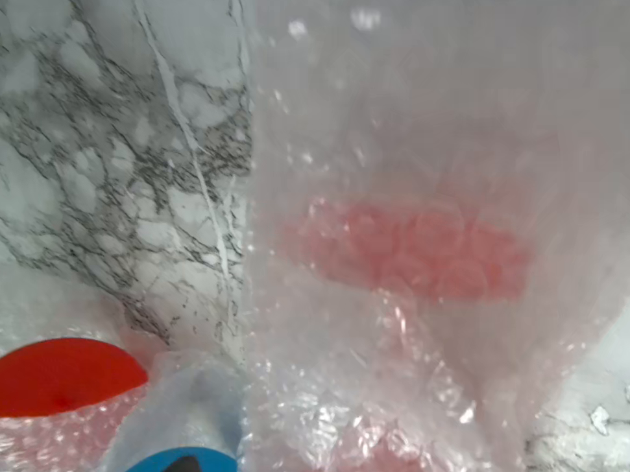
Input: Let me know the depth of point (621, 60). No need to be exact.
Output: around 11 centimetres
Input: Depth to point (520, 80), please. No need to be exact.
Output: around 13 centimetres
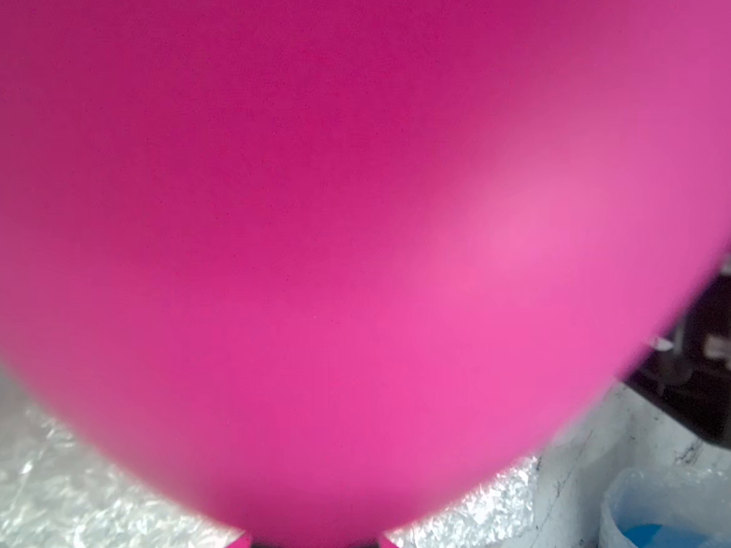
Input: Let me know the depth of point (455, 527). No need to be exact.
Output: around 21 centimetres
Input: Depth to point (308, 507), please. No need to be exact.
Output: around 6 centimetres
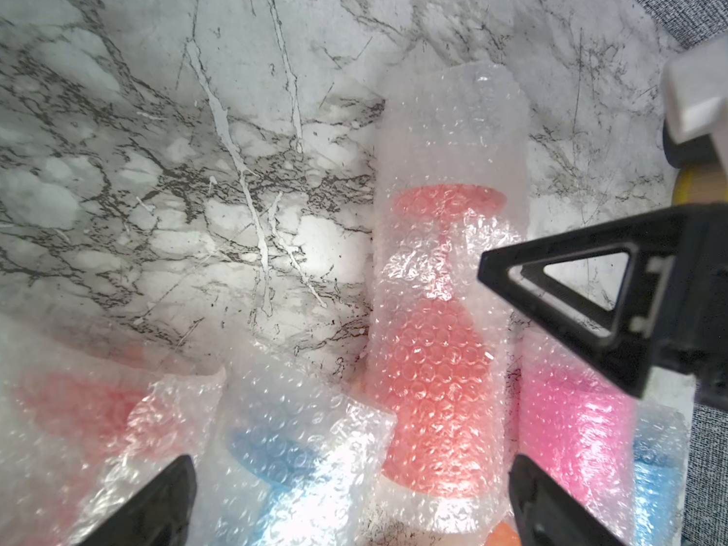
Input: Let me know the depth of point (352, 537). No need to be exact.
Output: around 16 centimetres
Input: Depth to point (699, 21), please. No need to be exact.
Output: around 47 centimetres
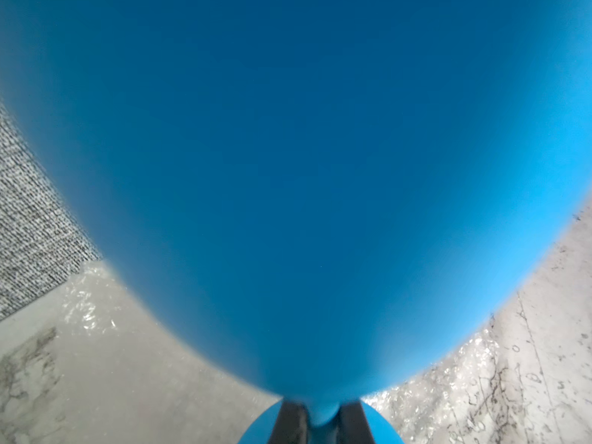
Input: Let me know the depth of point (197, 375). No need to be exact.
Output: around 23 centimetres
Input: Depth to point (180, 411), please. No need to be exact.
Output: around 21 centimetres
